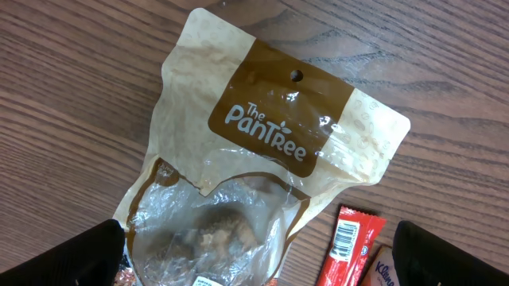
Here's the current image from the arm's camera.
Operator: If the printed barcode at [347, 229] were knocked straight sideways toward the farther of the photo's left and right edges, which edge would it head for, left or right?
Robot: Left
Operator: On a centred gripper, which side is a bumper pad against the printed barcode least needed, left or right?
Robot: Left
